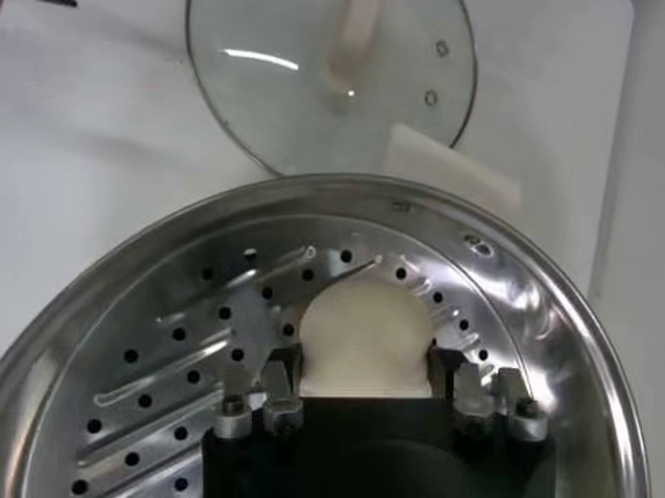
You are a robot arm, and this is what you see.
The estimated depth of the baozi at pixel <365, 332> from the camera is 0.213 meters.
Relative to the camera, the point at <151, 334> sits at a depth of 0.223 meters.
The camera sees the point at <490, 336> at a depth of 0.265 meters.
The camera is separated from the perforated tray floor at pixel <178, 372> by 0.226 meters.
